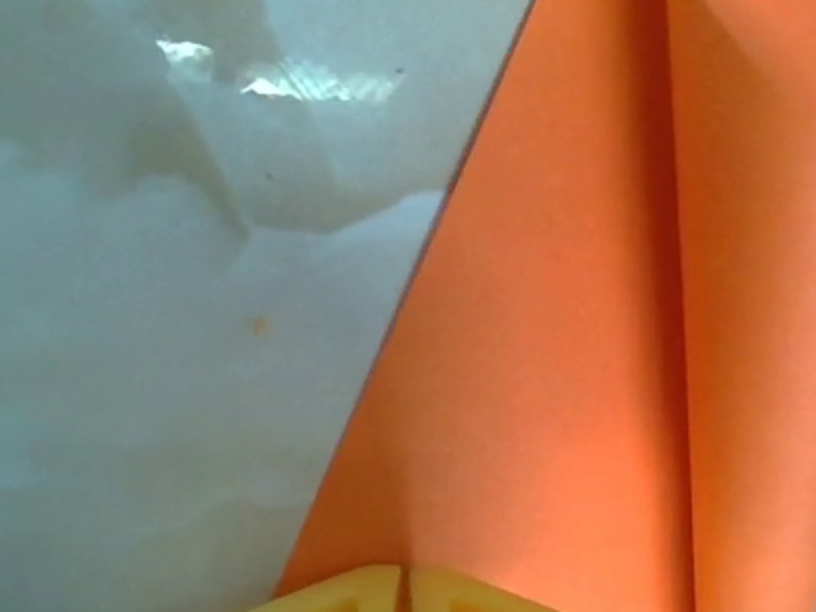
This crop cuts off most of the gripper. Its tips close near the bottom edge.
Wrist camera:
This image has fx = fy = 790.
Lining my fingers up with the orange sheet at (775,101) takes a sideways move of 0.034m right.
